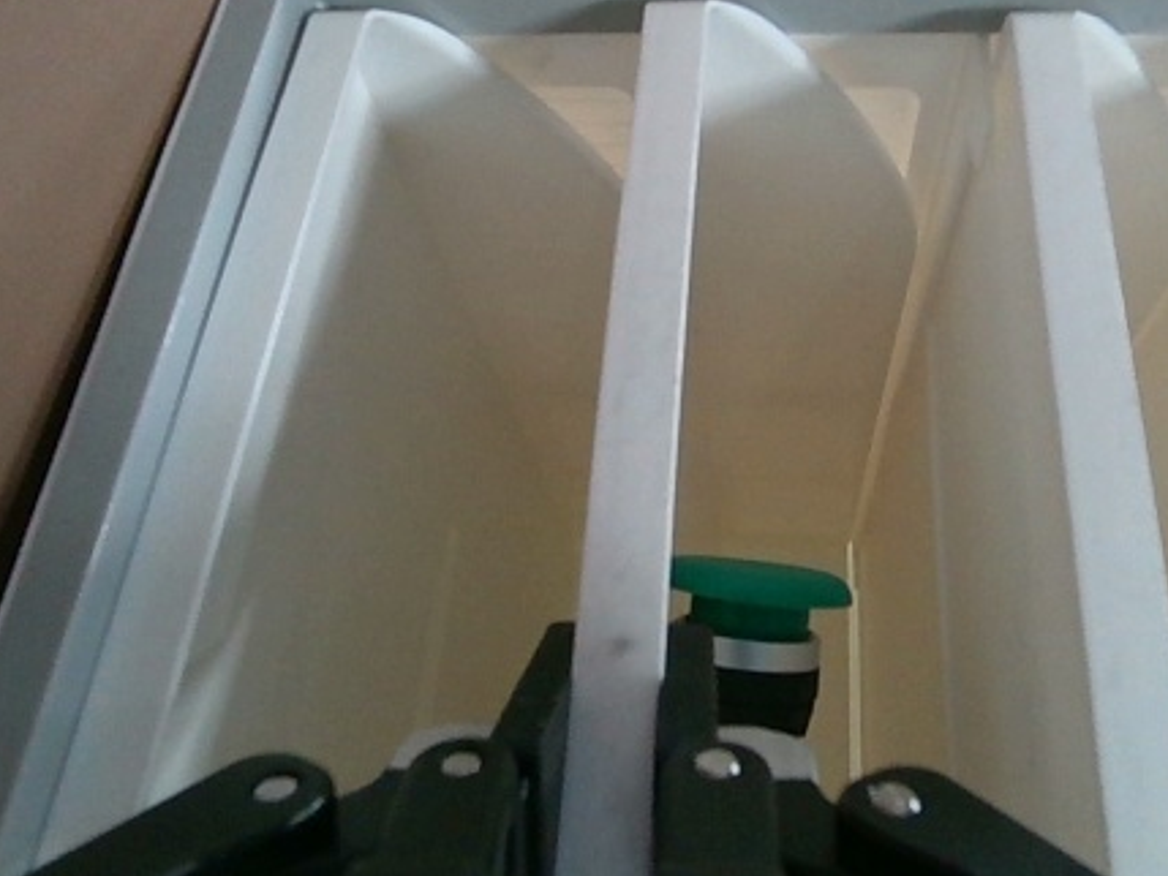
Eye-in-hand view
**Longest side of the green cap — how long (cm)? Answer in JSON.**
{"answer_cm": 2.9}

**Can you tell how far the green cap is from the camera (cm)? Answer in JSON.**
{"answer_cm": 19.8}

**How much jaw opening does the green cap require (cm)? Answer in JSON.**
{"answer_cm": 1.4}

